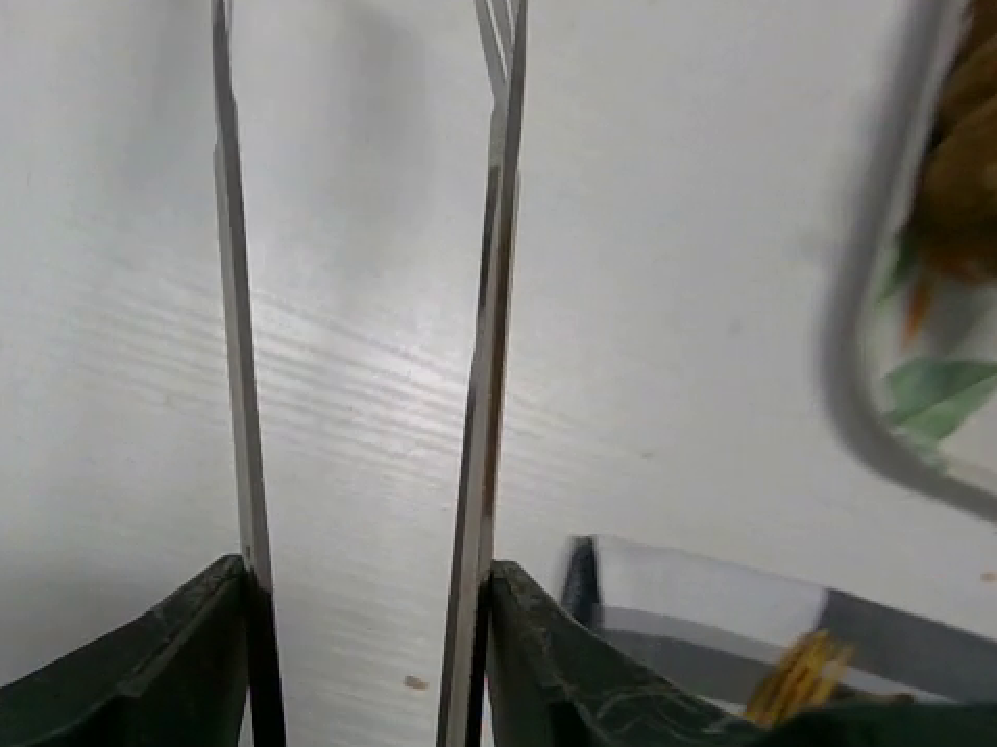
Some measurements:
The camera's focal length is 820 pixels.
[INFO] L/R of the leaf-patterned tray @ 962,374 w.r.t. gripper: right
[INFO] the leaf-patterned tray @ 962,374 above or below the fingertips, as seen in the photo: above
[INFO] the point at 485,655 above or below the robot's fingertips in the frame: below
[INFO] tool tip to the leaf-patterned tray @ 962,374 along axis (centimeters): 12.9
